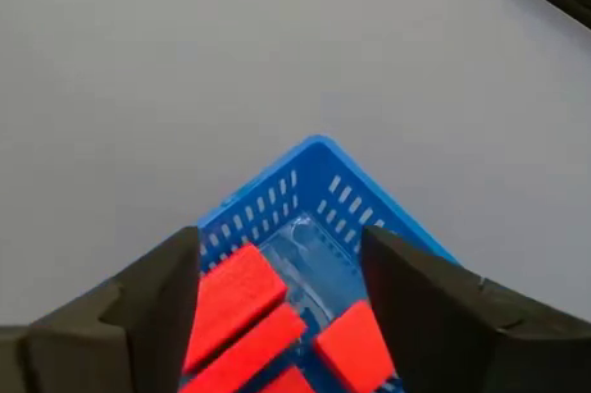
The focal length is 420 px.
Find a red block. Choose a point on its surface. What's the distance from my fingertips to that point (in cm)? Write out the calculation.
Where the fingertips would meet: pixel (280, 241), depth ≈ 10.9 cm
Red block: pixel (268, 339), depth ≈ 17.8 cm
Ahead = object depth - fingertip depth = 17.8 - 10.9 = 6.9 cm
Right of the fingertips ≈ 0.2 cm
Down from the fingertips ≈ 5.4 cm
Total distance = √(ahead² + right² + down²) = √(6.9² + 0.2² + 5.4²) = 8.8 cm
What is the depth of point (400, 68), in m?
0.265
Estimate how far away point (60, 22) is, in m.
0.297
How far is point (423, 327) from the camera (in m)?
0.076
